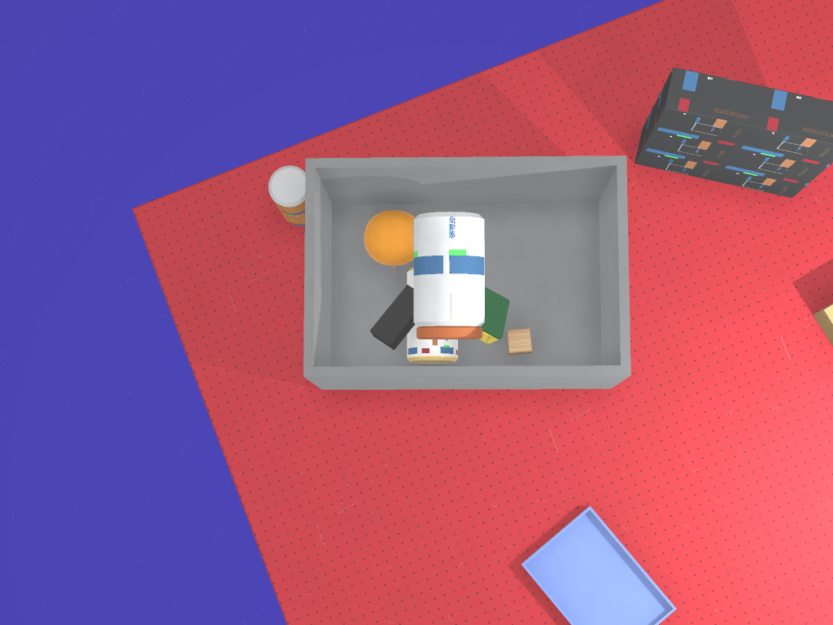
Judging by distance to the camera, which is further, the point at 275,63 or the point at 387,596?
the point at 275,63

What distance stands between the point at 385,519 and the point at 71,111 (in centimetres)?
140.0

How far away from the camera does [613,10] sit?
2822 millimetres

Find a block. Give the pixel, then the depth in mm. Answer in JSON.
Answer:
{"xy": [396, 320], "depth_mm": 1752}

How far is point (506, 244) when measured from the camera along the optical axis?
1.844 meters

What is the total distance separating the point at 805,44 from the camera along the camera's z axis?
1869 millimetres

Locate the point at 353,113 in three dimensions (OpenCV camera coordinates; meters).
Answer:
(-0.128, -0.404, 2.812)

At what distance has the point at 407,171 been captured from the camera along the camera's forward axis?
1.662 metres

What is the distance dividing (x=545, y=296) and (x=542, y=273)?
0.101 feet

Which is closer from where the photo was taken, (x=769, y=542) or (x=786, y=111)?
(x=786, y=111)

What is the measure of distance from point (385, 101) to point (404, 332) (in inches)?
45.45

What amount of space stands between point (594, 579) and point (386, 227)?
0.527 m

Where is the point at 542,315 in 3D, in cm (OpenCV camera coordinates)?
(16.6, 0.4, 183.1)

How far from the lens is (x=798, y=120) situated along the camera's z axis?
1.576 m

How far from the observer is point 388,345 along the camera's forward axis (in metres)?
1.754

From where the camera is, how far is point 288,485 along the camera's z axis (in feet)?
5.958

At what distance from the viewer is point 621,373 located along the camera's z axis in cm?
160.1

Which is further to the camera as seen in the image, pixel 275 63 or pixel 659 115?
pixel 275 63

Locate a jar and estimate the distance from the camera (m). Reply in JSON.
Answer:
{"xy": [449, 275], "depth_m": 1.644}
